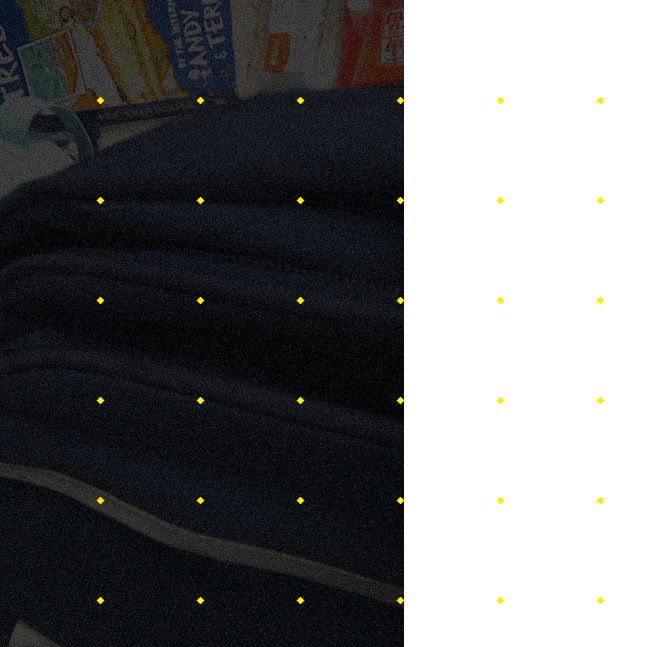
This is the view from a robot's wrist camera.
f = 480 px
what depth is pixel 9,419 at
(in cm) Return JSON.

{"answer_cm": 13.1}

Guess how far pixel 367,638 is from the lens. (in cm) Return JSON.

{"answer_cm": 12.8}

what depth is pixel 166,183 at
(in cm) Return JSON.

{"answer_cm": 10.7}

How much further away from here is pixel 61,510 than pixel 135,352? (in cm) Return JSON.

{"answer_cm": 2.2}

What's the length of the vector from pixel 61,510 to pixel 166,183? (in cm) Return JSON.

{"answer_cm": 9.3}

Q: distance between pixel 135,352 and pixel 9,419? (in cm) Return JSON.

{"answer_cm": 4.2}

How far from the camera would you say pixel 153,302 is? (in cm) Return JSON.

{"answer_cm": 10.7}

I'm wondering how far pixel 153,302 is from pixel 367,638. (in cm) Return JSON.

{"answer_cm": 10.8}

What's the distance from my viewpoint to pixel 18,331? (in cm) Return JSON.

{"answer_cm": 13.0}

